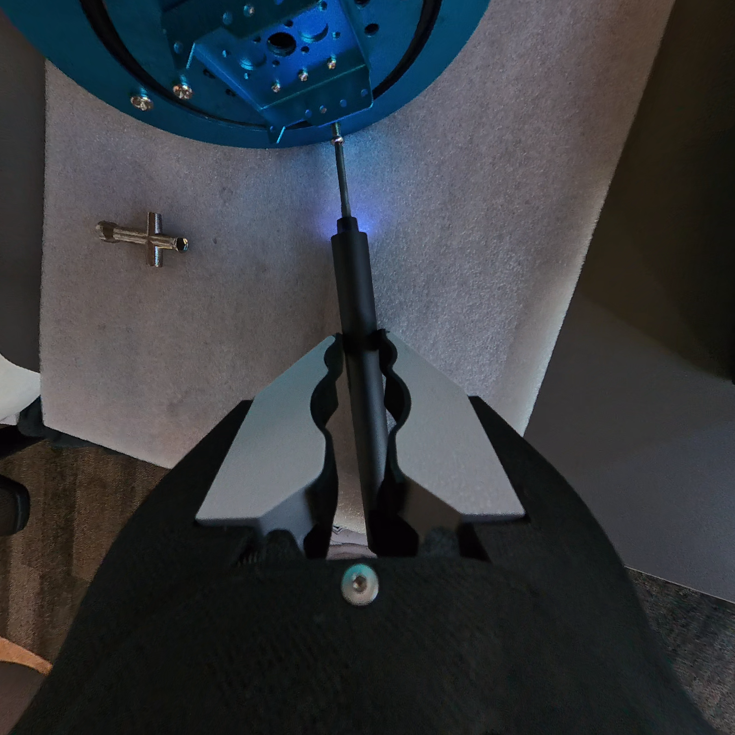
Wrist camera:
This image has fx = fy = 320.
Any idea how far the surface at x=137, y=197 is from the surface at x=734, y=40? Report lengths in centimetres. Roughly is fine. Say it as you would aloud.

Twenty-six centimetres.

Estimate depth: the surface at x=137, y=197. Report lengths in centimetres. Roughly is fine. Say it as you would aloud.

Seventeen centimetres.

closer one? the surface at x=734, y=40 / the surface at x=710, y=482

The surface at x=734, y=40.

Can you tell me whether the surface at x=479, y=471 or the surface at x=627, y=62 is closer to the camera?

The surface at x=479, y=471.

